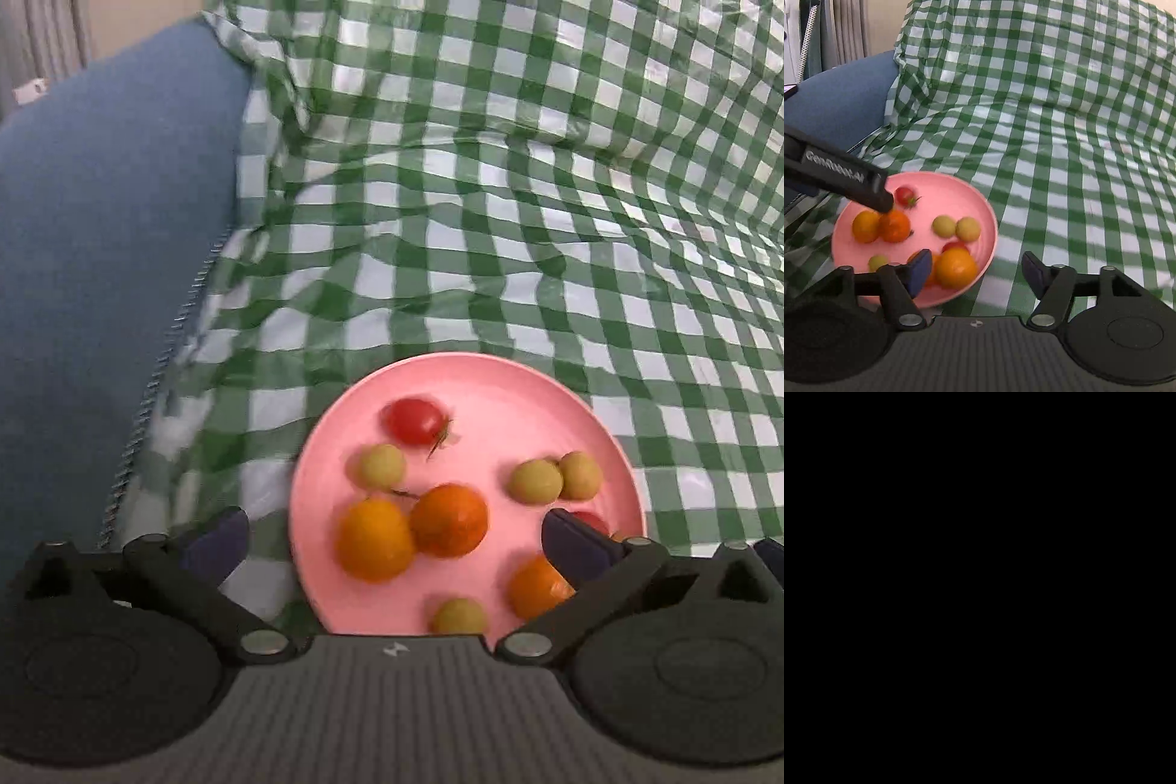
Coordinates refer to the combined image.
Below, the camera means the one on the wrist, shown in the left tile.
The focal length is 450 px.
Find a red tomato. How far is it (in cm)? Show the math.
Location: (413, 420)
Opposite edges: (381, 416), (447, 428)
Span in pixels = sqrt((447 - 381)^2 + (428 - 416)^2) = 67 px
Actual span: about 3.9 cm
Depth = focal length * actual span / span in pixels = 450 * 3.9 / 67 = 26.2 cm
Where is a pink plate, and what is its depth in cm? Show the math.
Location: (530, 393)
Opposite edges: (357, 383), (506, 580)
Span in pixels = sqrt((506 - 357)^2 + (580 - 383)^2) = 247 px
Actual span: about 13.9 cm
Depth = focal length * actual span / span in pixels = 450 * 13.9 / 247 = 25.3 cm
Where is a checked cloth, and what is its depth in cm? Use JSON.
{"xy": [590, 241], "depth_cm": 40.7}
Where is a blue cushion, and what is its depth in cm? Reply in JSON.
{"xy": [60, 301], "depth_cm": 14.6}
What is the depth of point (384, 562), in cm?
20.1
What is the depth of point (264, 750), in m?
0.038
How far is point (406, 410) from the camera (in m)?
0.252
